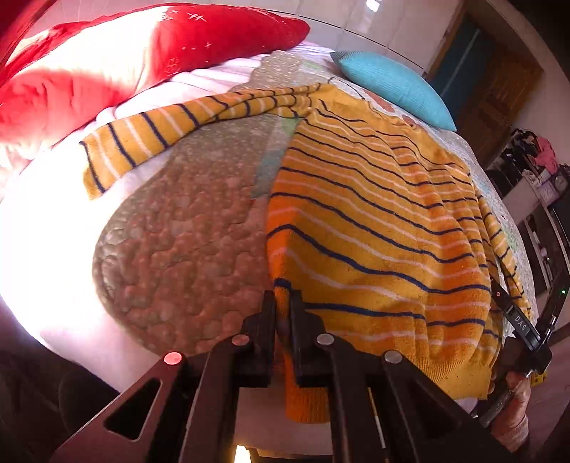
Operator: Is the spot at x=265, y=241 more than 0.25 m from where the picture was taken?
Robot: No.
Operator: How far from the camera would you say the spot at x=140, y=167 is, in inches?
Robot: 6.9 in.
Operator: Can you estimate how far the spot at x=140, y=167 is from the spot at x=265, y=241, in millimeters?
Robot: 147 mm.
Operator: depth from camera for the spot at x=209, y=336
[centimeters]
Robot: 11.1 cm.
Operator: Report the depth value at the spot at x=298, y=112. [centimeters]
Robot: 27.8 cm.
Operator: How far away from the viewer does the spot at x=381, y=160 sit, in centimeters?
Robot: 26.8 cm.
